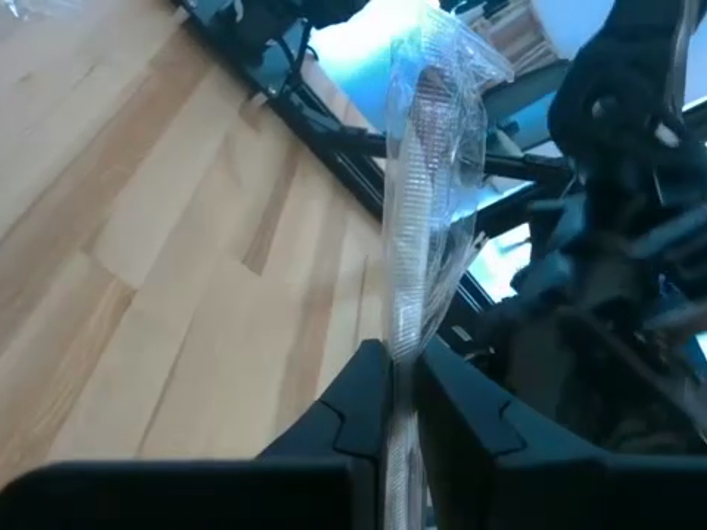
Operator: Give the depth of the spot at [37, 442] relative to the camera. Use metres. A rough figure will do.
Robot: 0.24 m or so.
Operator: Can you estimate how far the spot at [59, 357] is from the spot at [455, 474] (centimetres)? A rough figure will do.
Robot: I get 27 cm.
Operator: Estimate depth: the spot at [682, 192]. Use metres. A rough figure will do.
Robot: Around 0.21 m.
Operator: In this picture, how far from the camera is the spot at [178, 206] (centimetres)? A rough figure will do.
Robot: Approximately 38 cm.
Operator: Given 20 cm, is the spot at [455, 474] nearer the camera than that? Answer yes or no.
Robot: yes
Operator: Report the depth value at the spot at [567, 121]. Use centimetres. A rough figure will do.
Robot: Approximately 25 cm.
